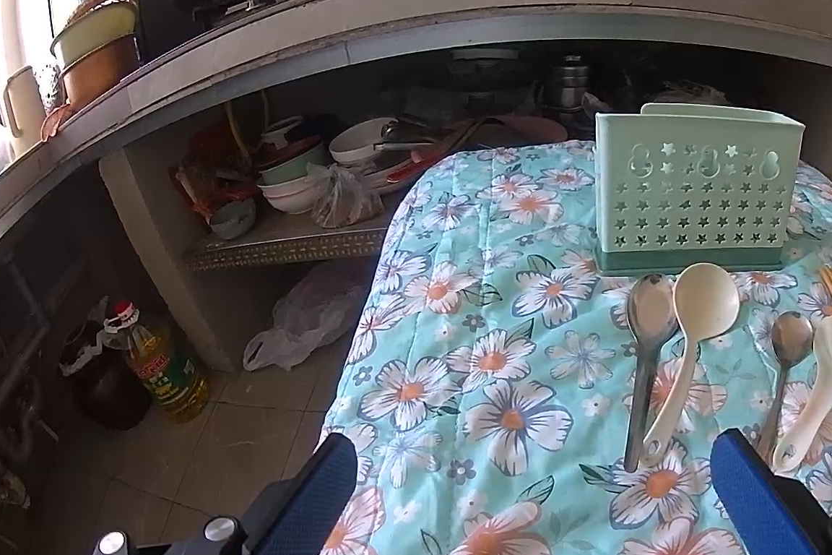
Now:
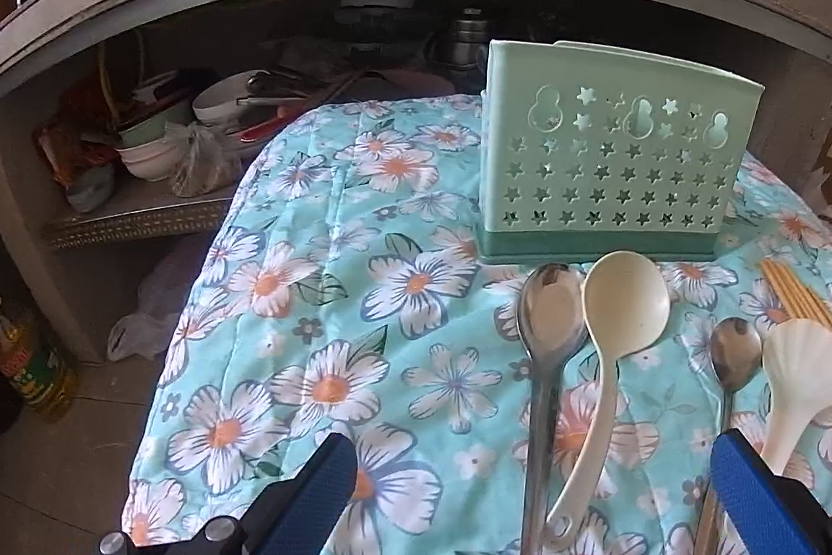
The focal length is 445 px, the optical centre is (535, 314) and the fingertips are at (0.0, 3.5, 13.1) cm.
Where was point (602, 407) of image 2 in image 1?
[683, 372]
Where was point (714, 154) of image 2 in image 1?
[770, 184]
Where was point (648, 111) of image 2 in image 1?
[715, 156]
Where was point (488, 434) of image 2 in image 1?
[605, 389]
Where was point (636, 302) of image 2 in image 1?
[712, 301]
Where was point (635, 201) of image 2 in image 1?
[713, 225]
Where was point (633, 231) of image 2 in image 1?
[713, 248]
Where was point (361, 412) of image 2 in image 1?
[517, 373]
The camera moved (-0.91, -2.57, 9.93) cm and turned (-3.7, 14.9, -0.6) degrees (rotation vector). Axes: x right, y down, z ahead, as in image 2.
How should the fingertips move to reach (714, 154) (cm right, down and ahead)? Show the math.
Same point in image 1: (770, 184)
Lens distortion: too large to triangulate
Estimated depth ≈ 27.8 cm
Right of the camera ≈ 12.5 cm
Down from the camera ≈ -11.1 cm
From the fingertips = (right, down, depth) - fingertips = (12.5, -11.1, 27.8) - (0.0, 3.5, 13.1) = (12.5, -14.6, 14.7) cm
Between the fingers? no
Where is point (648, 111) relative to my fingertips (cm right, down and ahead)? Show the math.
Same point in image 1: (715, 156)
Lens distortion: too large to triangulate
Estimated depth ≈ 25.1 cm
Right of the camera ≈ 7.0 cm
Down from the camera ≈ -12.6 cm
From the fingertips = (right, down, depth) - fingertips = (7.0, -12.6, 25.1) - (0.0, 3.5, 13.1) = (7.0, -16.1, 12.0) cm
Between the fingers? no
